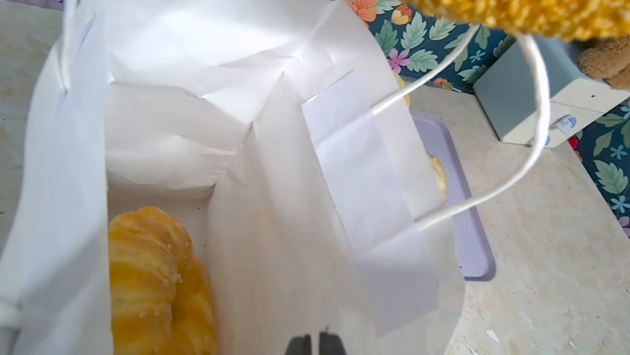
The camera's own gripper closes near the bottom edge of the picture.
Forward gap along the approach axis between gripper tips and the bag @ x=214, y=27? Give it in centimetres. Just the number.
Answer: 11.9
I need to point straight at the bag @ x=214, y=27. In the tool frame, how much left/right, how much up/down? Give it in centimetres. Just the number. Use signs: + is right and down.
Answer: -5.2, -6.2
